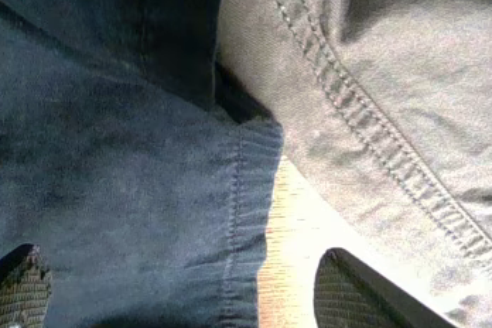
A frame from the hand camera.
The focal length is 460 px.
Swinging the camera left or right: which one points it more away from the grey garment near (438,33)? Answer: Left
Sliding the grey garment near (438,33) straight sideways out of the frame, which way is the shorter trip, right or left? Answer: Right
